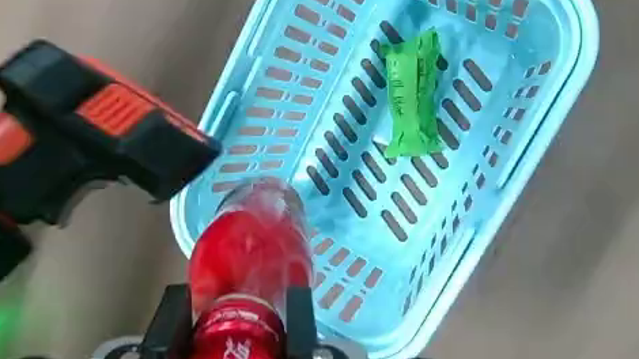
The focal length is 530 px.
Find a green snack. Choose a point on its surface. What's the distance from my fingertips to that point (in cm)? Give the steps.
Where the fingertips would meet: at (240, 310), depth ≈ 15.6 cm
Green snack: at (411, 61), depth ≈ 50.2 cm
Forward = object depth - fingertip depth = 50.2 - 15.6 = 34.6 cm
Right of the fingertips ≈ 14.3 cm
Down from the fingertips ≈ -11.6 cm
Distance = √(forward² + right² + down²) = √(34.6² + 14.3² + (-11.6)²) = 39.2 cm
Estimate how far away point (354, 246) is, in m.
0.56
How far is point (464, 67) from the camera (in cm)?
52.3
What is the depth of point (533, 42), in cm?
42.9
